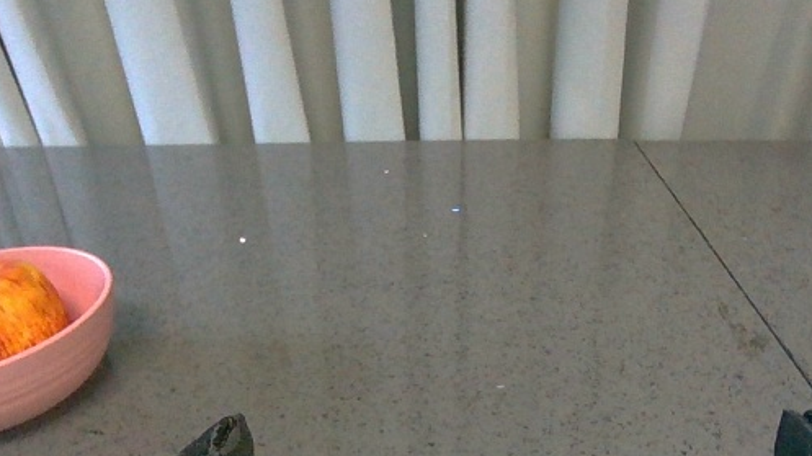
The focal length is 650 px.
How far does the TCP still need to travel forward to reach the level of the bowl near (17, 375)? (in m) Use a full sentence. The bowl near (17, 375) lies ahead of the gripper tips, along the gripper axis, by 0.163 meters.
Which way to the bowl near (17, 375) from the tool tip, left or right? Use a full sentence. Aligning the TCP with the bowl near (17, 375) requires a shift to the left.
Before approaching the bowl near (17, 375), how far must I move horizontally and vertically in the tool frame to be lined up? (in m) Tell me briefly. Go 0.207 meters to the left and 0.119 meters down.
